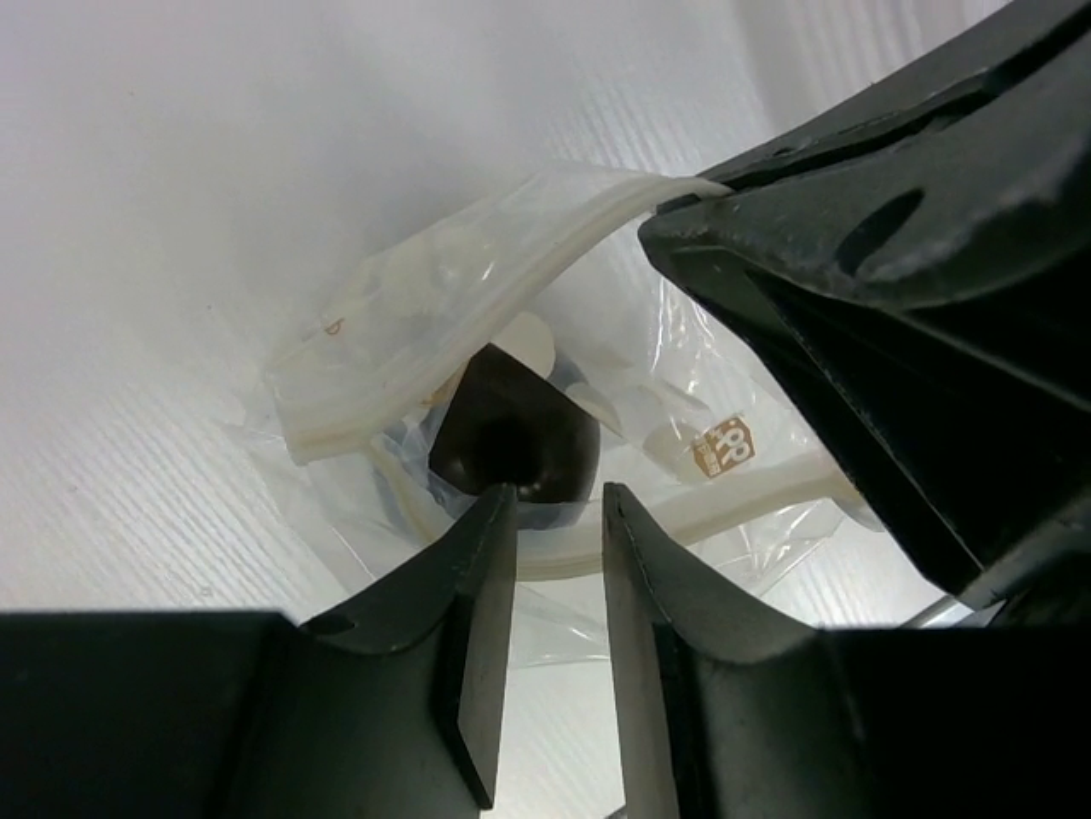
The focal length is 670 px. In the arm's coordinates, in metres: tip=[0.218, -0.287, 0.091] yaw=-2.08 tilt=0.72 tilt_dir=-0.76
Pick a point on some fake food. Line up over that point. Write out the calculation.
Fake food: at (512, 435)
Going straight down, the gripper lands at: (544, 474)
Error right in the image: about -0.008 m
Error up in the image: about 0.010 m
Image right, in the arm's axes = (cos(yaw), sin(yaw)) = (cos(-2.08), sin(-2.08)) = (-0.487, -0.873)
Image up, in the arm's axes = (-sin(yaw), cos(yaw)) = (0.873, -0.487)
Move = error right * image right + error up * image up = -0.008 * (-0.487, -0.873) + 0.010 * (0.873, -0.487) = (0.013, 0.002) m
Goal = tip + move = (0.218, -0.287) + (0.013, 0.002) = (0.231, -0.285) m
Length of the move = sqrt(0.013^2 + 0.002^2) = 0.013 m
Lined up before the move (within 0.02 m)? 0.013 < 0.02, so yes
